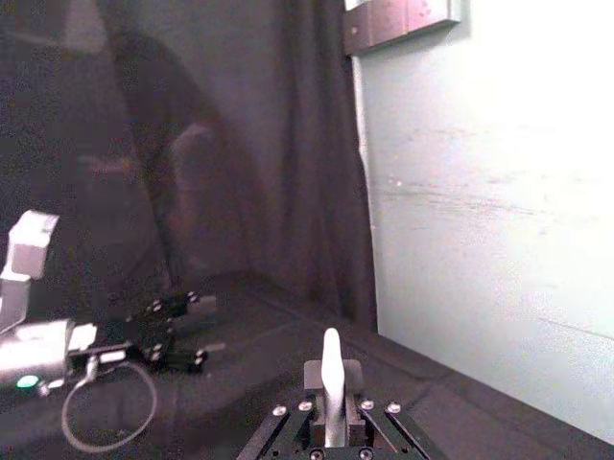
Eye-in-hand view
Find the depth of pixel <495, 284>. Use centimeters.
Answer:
73.1 centimeters
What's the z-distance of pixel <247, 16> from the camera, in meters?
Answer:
0.802 meters
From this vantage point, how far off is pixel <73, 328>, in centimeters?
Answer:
39.5 centimeters
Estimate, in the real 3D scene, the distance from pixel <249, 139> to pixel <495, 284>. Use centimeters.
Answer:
60.3 centimeters
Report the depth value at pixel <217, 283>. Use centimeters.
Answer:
87.3 centimeters
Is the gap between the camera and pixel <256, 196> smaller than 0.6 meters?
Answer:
no
